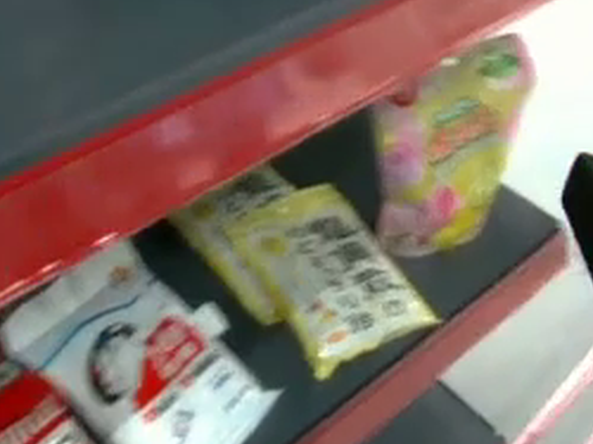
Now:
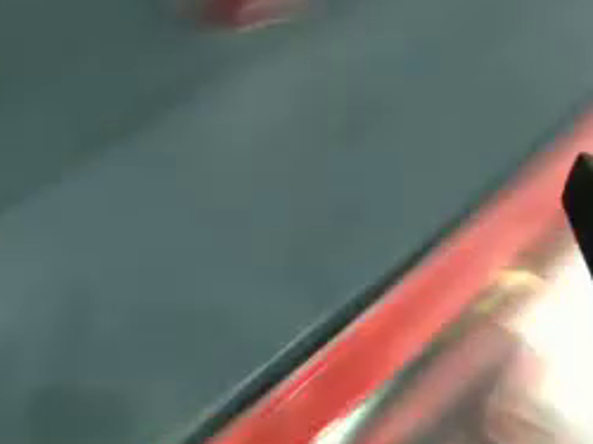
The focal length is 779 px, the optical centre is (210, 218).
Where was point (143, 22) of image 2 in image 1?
out of view
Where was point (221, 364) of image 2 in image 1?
out of view
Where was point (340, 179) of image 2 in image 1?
[45, 44]
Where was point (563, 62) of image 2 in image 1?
out of view
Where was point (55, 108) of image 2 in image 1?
out of view
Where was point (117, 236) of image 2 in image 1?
out of view
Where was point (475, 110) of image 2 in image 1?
out of view
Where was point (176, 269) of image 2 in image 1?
out of view
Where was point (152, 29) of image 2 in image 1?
out of view
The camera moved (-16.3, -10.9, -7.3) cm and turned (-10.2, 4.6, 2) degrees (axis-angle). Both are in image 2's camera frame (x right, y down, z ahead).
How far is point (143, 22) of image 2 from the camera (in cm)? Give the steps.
Same point in image 1: out of view, so can't triangulate
Estimated depth ~ 44.1 cm
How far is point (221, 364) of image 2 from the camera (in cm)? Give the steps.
Same point in image 1: out of view, so can't triangulate
Estimated depth ~ 32.5 cm
